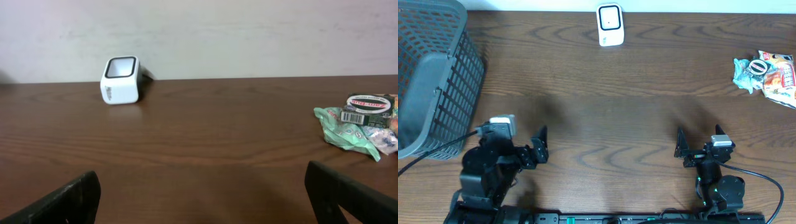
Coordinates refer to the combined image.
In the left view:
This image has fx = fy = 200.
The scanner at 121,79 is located 16.4 in from the end effector's fingertips.
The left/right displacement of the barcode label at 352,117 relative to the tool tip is 10.1 in to the right.
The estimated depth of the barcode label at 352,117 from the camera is 13.0 in.
